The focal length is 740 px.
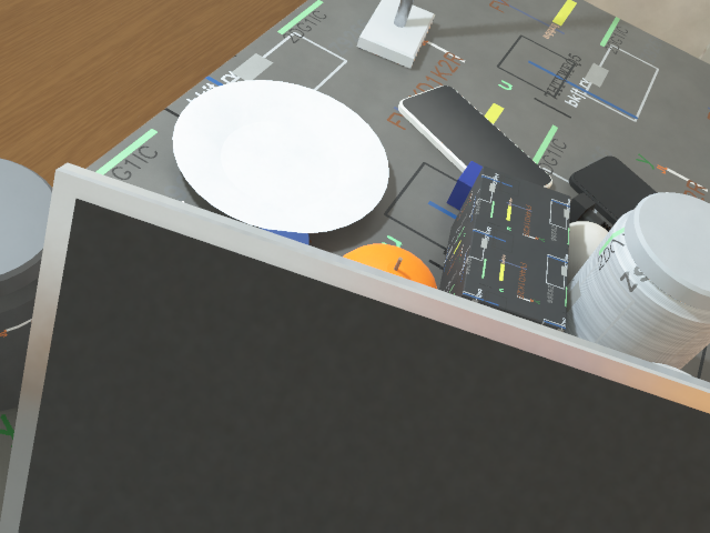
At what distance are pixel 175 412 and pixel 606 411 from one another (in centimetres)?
17.0

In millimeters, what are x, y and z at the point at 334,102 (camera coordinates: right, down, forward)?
(-17, -138, 623)

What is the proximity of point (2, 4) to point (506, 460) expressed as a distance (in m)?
1.616

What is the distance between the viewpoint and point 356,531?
1.041 ft

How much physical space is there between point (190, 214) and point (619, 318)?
284 millimetres

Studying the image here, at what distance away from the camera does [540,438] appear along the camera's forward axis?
0.948 ft

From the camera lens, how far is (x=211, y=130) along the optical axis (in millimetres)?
575

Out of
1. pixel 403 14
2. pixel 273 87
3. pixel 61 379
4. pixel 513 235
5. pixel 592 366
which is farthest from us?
pixel 403 14

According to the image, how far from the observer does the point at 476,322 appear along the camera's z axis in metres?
0.272

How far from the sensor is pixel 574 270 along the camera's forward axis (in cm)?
54.8

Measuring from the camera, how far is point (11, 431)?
40.3 centimetres

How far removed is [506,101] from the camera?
0.715 m

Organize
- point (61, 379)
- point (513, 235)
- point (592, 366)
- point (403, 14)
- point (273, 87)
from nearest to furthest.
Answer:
1. point (592, 366)
2. point (61, 379)
3. point (513, 235)
4. point (273, 87)
5. point (403, 14)

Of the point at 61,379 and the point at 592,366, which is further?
the point at 61,379

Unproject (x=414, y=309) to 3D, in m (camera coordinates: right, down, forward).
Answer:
(0.022, 0.016, 0.272)

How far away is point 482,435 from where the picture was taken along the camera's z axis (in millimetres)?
291

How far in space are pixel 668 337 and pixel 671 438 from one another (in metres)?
0.162

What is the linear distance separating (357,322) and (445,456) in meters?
0.069

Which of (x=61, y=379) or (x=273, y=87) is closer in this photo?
(x=61, y=379)

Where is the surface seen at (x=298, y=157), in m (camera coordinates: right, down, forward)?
(-0.045, -0.087, 0.589)

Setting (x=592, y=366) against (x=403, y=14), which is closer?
(x=592, y=366)

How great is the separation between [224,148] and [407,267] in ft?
0.660

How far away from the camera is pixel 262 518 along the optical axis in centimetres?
31.9
